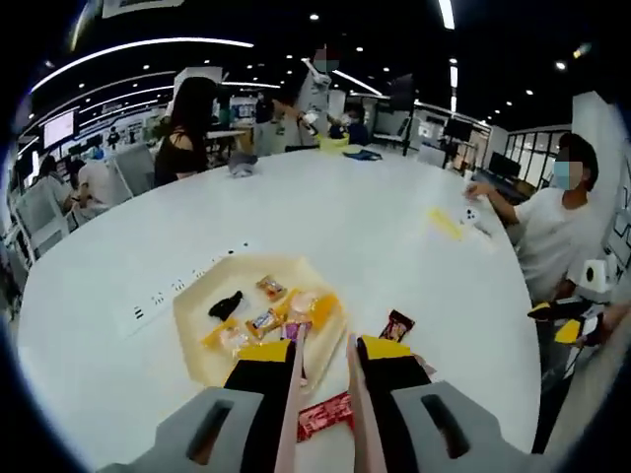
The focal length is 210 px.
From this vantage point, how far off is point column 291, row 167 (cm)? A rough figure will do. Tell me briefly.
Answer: The depth is 85 centimeters.
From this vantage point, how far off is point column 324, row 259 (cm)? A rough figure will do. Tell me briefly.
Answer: The depth is 36 centimeters.
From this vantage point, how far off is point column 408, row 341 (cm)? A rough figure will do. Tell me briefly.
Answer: The depth is 23 centimeters.
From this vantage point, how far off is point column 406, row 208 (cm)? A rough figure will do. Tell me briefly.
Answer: The depth is 59 centimeters.
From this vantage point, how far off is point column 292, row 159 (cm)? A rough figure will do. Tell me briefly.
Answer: The depth is 98 centimeters.
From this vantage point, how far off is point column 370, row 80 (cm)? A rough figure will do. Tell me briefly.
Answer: The depth is 425 centimeters.
